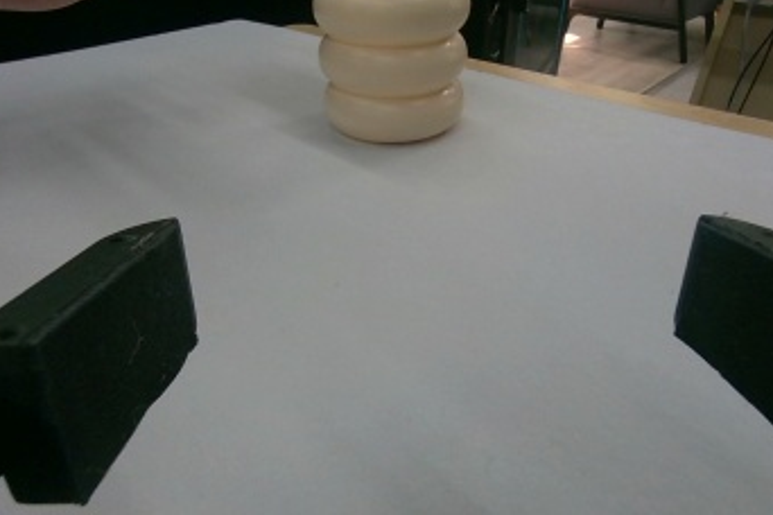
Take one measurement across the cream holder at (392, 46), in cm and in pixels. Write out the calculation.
Physical span ≈ 9.6 cm
Edges: (319, 59), (464, 59)
Apparent span = 464 - 319 = 145 px
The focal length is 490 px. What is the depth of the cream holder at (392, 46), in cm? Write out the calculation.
Depth = focal length · physical span / apparent span = 490 · 9.6 / 145 = 32.4 cm
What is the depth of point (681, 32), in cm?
302.8
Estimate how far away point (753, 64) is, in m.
1.256
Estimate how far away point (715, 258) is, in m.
0.073
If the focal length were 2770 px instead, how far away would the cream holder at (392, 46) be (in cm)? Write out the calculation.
Depth = focal length · physical span / apparent span = 2770 · 9.6 / 145 = 183.4 cm
